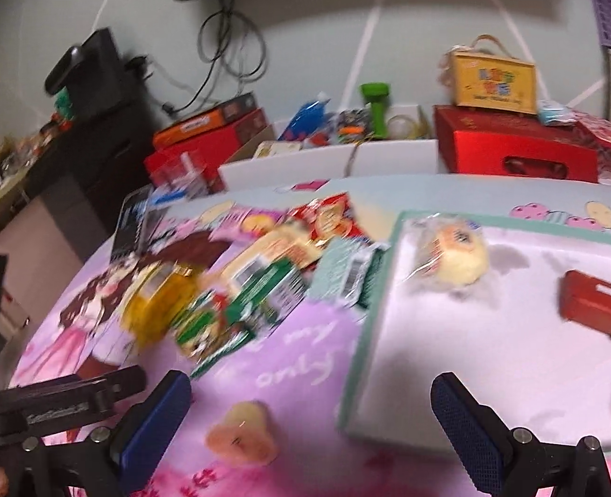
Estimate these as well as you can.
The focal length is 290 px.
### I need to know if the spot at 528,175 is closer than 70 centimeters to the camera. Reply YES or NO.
YES

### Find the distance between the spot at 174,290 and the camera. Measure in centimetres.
27.9 centimeters

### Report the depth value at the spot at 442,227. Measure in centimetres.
22.9 centimeters

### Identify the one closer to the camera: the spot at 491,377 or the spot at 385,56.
the spot at 491,377

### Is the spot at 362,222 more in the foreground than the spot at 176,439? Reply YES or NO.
NO

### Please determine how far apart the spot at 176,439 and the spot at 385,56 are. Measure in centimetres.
81.9 centimeters

